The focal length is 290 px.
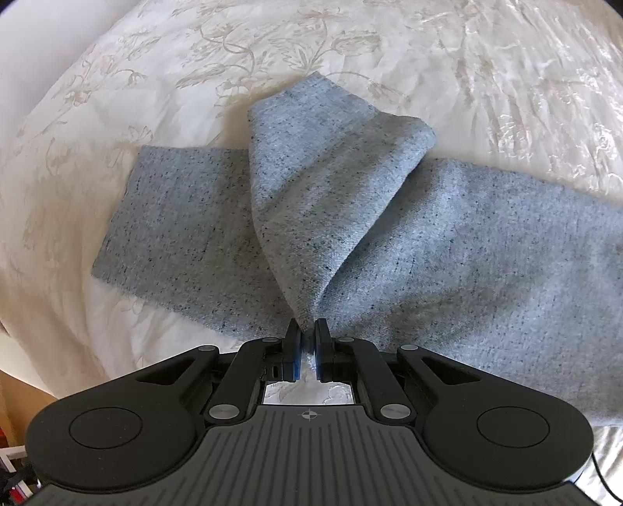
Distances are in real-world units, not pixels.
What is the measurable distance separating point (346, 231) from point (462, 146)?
0.456 feet

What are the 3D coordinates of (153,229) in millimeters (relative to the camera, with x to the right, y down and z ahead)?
(-130, -27, 214)

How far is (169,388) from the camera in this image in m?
0.065

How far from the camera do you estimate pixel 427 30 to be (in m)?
0.240

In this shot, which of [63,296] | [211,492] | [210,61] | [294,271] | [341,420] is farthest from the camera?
[210,61]

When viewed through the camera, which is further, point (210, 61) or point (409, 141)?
point (210, 61)

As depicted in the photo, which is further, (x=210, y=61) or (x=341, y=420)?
(x=210, y=61)

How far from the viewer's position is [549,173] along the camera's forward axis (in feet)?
0.615

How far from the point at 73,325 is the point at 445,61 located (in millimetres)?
451

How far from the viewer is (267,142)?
0.630 feet

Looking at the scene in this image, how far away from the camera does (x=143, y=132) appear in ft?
0.811

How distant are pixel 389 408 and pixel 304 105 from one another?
0.219 meters

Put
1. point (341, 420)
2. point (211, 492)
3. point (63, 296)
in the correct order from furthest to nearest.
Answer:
point (63, 296), point (341, 420), point (211, 492)

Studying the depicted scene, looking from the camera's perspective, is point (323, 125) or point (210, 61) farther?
point (210, 61)

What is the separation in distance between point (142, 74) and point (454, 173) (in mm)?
384

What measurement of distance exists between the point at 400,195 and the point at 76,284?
0.288 metres

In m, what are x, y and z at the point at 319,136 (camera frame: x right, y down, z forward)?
(0.006, -0.091, 0.198)

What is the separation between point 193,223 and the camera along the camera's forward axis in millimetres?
211

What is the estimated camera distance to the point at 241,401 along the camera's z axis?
2.53 inches

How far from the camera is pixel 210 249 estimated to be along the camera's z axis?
20.3 centimetres

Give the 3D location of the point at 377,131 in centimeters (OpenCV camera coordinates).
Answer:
(4.7, -9.3, 19.1)

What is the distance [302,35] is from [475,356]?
35.1 cm

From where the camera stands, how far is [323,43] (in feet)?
0.811
